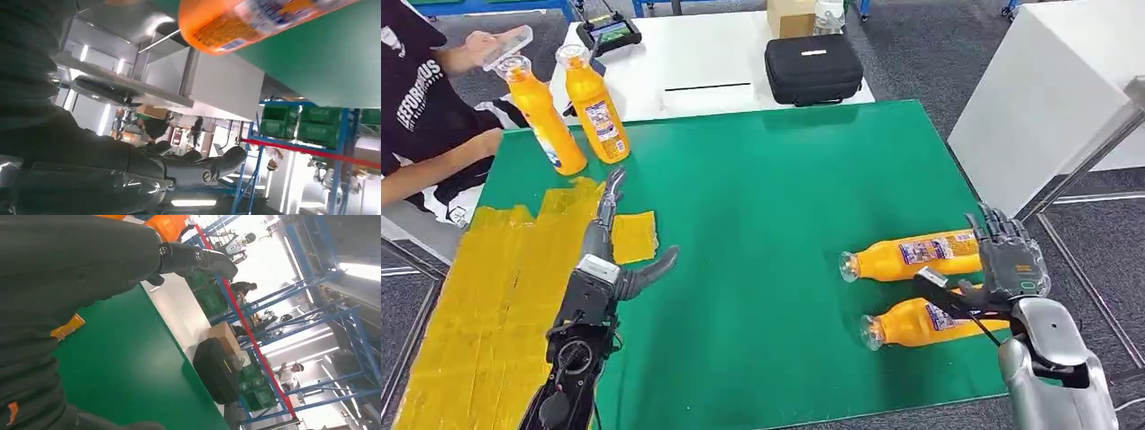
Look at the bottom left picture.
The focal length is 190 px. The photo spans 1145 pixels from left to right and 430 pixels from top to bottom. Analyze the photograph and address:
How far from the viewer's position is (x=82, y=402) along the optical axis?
0.32 metres
